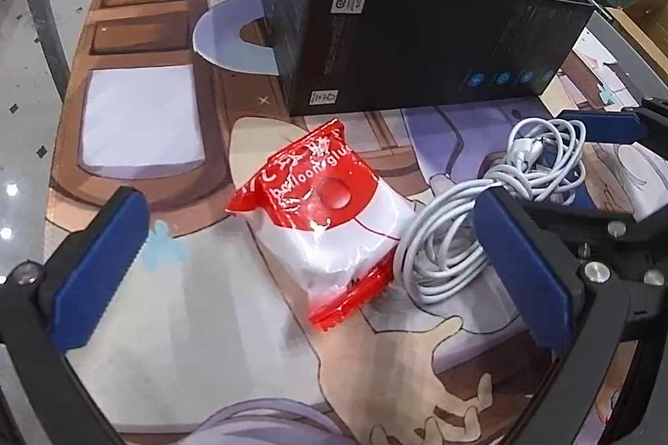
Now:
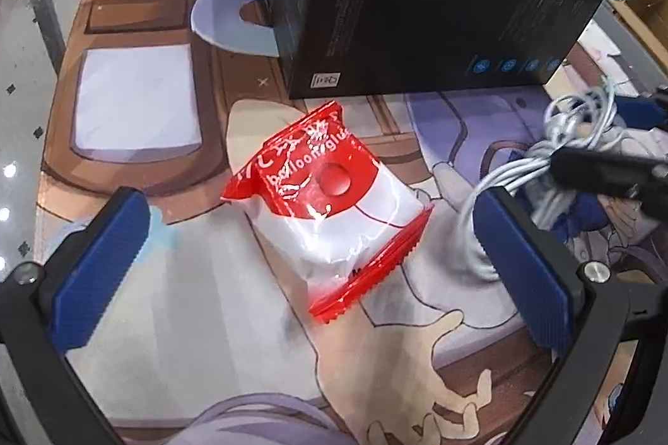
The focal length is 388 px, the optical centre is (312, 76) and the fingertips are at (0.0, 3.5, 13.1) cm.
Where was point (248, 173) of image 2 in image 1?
[252, 186]
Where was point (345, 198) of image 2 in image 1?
[345, 211]
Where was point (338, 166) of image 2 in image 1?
[339, 181]
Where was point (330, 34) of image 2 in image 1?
[327, 52]
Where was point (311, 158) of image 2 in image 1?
[313, 173]
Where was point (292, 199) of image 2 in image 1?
[294, 212]
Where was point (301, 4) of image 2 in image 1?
[298, 24]
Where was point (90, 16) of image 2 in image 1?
[95, 38]
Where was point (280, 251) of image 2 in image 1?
[282, 262]
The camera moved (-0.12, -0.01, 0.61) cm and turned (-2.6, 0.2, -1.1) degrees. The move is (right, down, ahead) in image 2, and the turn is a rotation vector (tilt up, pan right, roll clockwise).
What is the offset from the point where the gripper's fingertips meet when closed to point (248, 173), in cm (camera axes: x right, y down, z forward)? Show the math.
Match in image 1: (252, 186)
Lens distortion: small
With the camera's turn undone = (252, 186) rotated by (2.6, -0.2, 1.1) degrees = (249, 166)
Shift in y = 166 - 173 = -7 px, too small to triangulate
Estimated depth ~ 12.5 cm
Right of the camera = (x - centre x) * depth / focal length = (248 - 312) * 12.5 / 388 = -2.1 cm
Down from the camera = (y - centre y) * depth / focal length = (173 - 76) * 12.5 / 388 = 3.1 cm
From the fingertips = (right, down, depth) - fingertips = (-2.1, 3.1, 12.5) - (0.0, 3.5, 13.1) = (-2.1, -0.4, -0.6) cm
Between the fingers? maybe
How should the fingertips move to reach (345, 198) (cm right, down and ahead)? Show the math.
Match in image 1: (345, 211)
Lens distortion: small
With the camera's turn undone = (345, 211) rotated by (2.6, -0.2, 1.1) degrees = (341, 192)
Shift in y = 192 - 198 = -6 px, too small to triangulate
Estimated depth ~ 12.4 cm
Right of the camera ~ 1.1 cm
Down from the camera ~ 4.1 cm
From the fingertips = (right, down, depth) - fingertips = (1.1, 4.1, 12.4) - (0.0, 3.5, 13.1) = (1.1, 0.6, -0.7) cm
Between the fingers? yes
